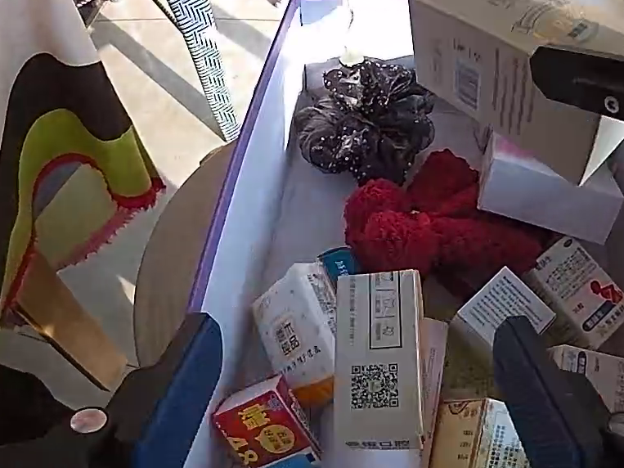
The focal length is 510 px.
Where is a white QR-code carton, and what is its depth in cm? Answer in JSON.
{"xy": [374, 407], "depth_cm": 21.7}
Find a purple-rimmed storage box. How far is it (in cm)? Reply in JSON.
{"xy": [242, 259], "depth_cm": 26.7}
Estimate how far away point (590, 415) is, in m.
0.075
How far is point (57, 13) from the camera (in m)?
0.210
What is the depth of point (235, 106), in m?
0.975
